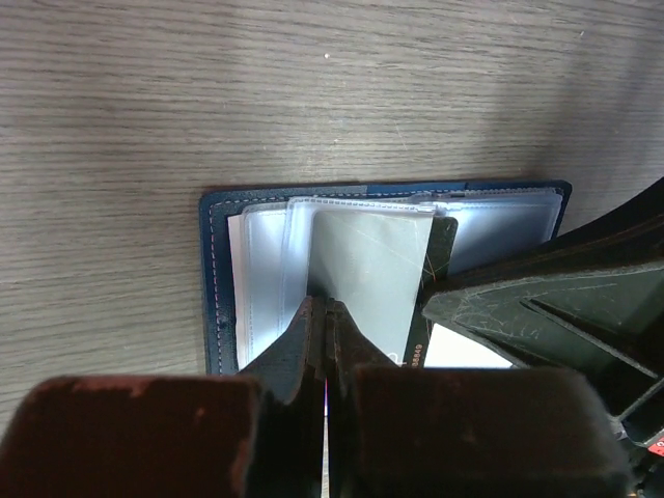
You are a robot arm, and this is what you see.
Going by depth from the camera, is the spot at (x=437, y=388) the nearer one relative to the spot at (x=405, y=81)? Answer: yes
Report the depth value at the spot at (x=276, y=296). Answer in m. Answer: Around 0.149 metres.
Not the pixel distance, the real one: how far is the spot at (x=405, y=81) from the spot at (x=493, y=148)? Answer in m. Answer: Straight line: 0.050 metres.
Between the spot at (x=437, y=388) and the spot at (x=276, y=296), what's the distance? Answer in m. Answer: About 0.120 metres.
